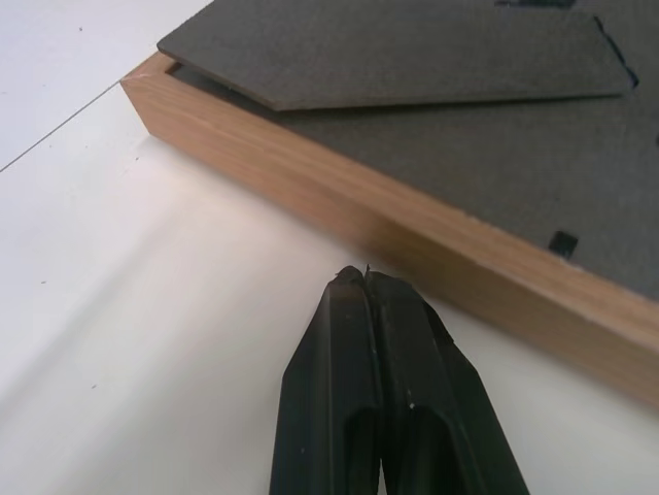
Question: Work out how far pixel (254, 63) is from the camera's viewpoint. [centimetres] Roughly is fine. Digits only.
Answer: 10

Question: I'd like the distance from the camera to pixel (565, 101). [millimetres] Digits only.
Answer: 105

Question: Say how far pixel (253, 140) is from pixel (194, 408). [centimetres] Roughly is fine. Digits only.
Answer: 6

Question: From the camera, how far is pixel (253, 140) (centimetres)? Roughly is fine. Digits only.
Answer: 10

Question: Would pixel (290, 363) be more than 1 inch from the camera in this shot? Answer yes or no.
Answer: yes

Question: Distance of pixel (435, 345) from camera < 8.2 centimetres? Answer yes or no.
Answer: yes

